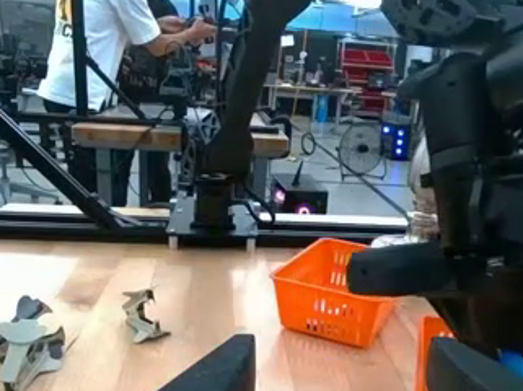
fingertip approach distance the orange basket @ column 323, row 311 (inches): 14.1
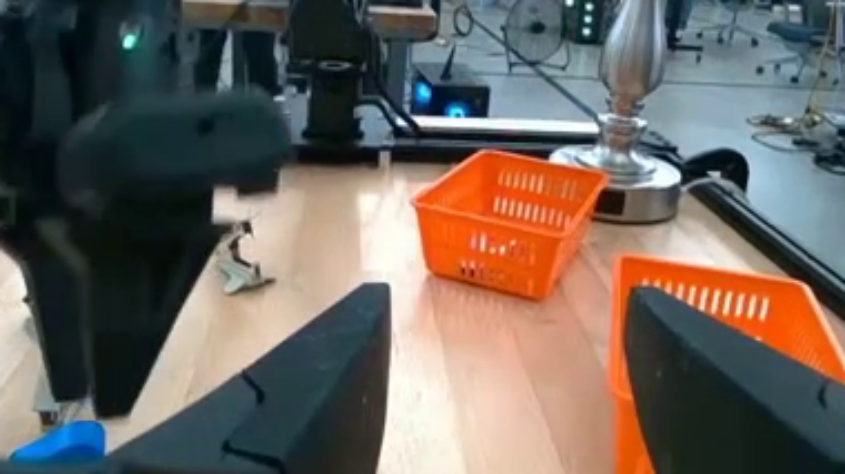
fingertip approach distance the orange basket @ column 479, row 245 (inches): 14.2
